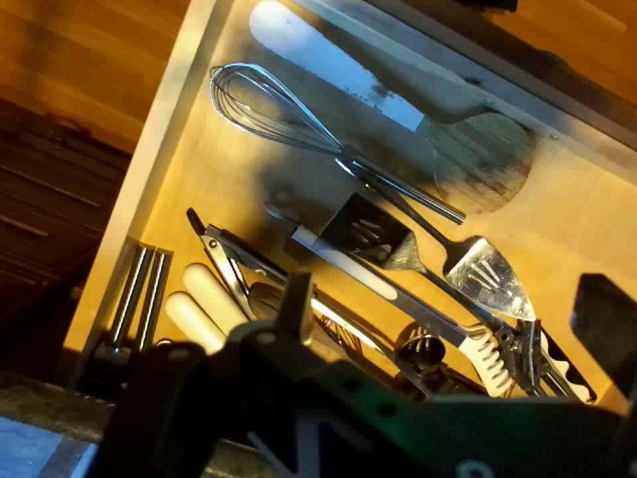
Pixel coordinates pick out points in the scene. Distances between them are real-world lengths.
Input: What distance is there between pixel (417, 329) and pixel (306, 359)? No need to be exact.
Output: about 0.43 m
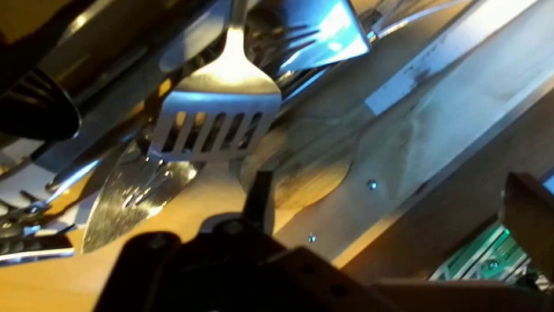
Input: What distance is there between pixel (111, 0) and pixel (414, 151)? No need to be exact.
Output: about 0.26 m
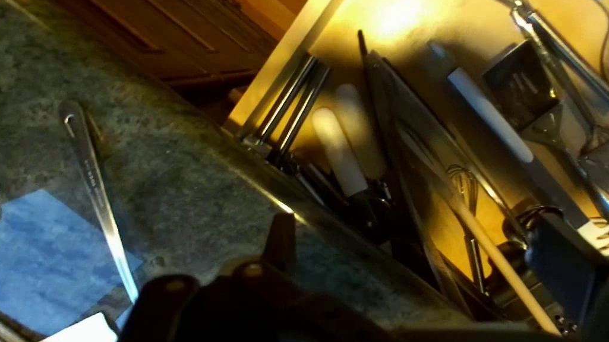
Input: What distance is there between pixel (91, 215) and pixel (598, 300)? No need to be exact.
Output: about 0.40 m
